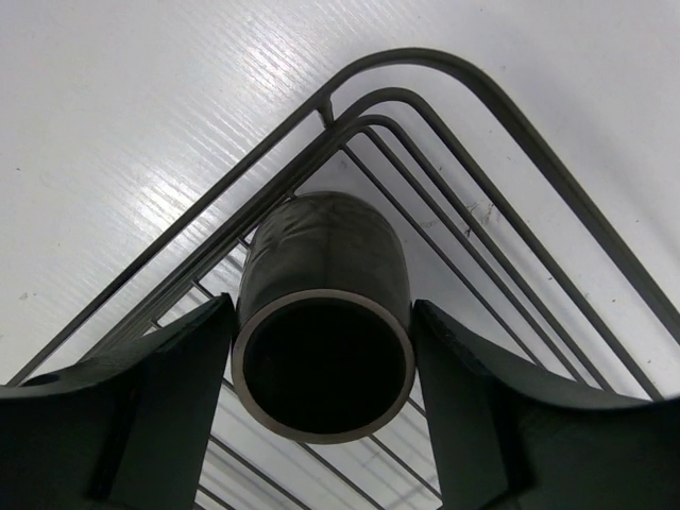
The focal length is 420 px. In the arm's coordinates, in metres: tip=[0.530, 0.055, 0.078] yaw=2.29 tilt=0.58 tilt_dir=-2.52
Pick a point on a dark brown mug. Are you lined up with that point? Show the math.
Dark brown mug: at (325, 266)
Where the gripper would land: (322, 307)
Gap right in the image ≈ 0.000 m
Gap up in the image ≈ 0.025 m
Image right, in the arm's axes = (cos(yaw), sin(yaw)) = (cos(2.29), sin(2.29)) = (-0.659, 0.752)
Image up, in the arm's axes = (-sin(yaw), cos(yaw)) = (-0.752, -0.659)
Move = gap right × image right + gap up × image up = 0.000 × (-0.659, 0.752) + 0.025 × (-0.752, -0.659) = (-0.019, -0.016) m
Goal = tip + move = (0.530, 0.055) + (-0.019, -0.016) = (0.511, 0.039) m
Distance to move = √((-0.019)² + (-0.016)²) = 0.025 m
Lined up (within 0.02 m)? 0.025 ≥ 0.02, so no
